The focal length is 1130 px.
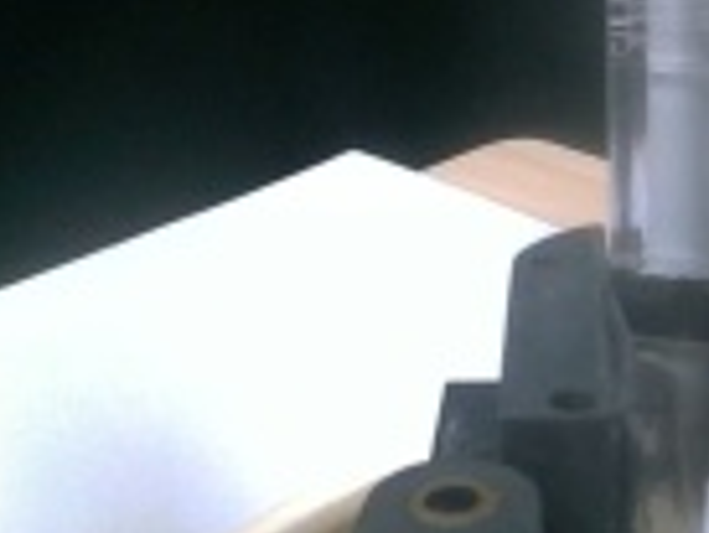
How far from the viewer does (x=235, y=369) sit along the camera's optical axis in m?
0.40

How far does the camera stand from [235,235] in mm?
498

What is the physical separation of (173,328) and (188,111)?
17.86 inches

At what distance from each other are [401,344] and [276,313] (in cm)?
5.9

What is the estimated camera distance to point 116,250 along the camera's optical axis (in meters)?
0.51

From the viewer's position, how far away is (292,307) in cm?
42.9

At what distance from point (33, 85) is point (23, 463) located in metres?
0.49

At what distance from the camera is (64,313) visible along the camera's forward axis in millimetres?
460

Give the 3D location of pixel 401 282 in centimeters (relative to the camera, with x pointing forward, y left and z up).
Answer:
(42.8, -1.9, -0.6)

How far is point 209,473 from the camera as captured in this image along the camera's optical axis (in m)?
0.34

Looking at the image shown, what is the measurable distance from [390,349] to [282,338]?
4.3cm

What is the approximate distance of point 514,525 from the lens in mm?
67

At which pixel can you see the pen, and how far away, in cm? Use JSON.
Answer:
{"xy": [680, 28], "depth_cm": 8.4}

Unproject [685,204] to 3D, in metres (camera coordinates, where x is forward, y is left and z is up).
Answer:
(0.085, -0.026, 0.005)

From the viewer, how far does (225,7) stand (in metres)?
0.86
